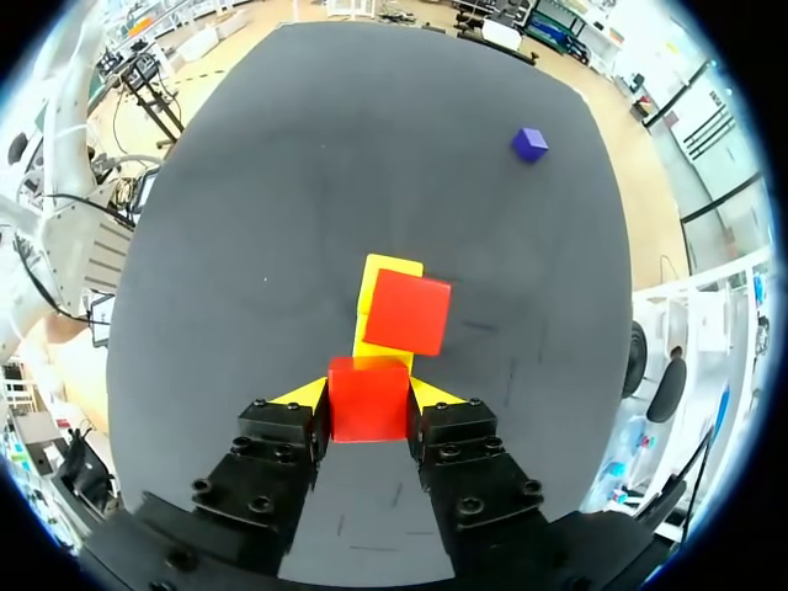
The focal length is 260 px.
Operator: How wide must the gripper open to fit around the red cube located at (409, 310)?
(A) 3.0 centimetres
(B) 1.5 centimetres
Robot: A
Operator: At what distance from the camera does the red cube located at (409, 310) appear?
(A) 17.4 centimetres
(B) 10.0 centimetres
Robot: B
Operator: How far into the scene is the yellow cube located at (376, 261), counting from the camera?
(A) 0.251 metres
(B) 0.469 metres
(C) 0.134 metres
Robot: C
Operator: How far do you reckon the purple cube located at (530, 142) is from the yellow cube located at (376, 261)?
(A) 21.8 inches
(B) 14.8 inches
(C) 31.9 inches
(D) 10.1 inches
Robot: D
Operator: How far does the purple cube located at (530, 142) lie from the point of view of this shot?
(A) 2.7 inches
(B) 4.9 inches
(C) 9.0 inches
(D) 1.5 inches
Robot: C
